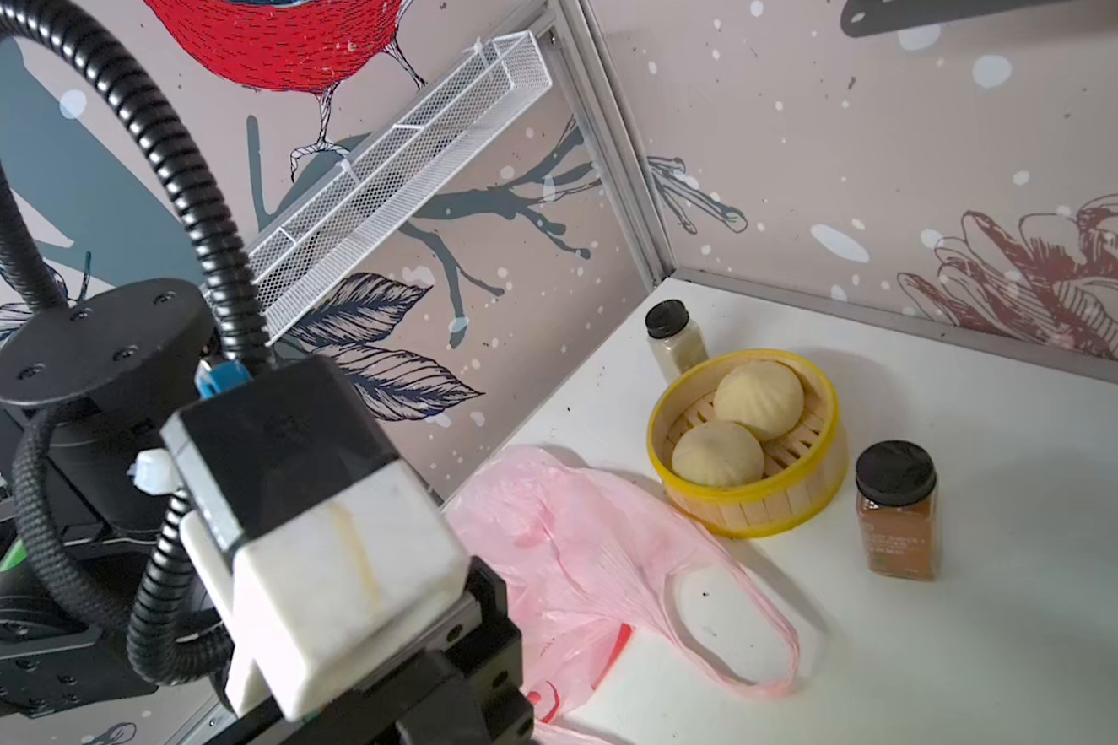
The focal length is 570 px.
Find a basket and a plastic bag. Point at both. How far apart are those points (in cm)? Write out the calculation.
Basket: at (769, 506), depth ≈ 47.7 cm
Plastic bag: at (584, 545), depth ≈ 57.8 cm
Offset across the image ≈ 14.4 cm
Depth offset = 57.8 - 47.7 = 10.1 cm
Total distance = sqrt(offset across the image^2 + depth offset^2) = sqrt(14.4^2 + 10.1^2) = 17.6 cm
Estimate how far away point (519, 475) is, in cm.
67.5
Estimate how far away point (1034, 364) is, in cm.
48.6
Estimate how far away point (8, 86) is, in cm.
48.0
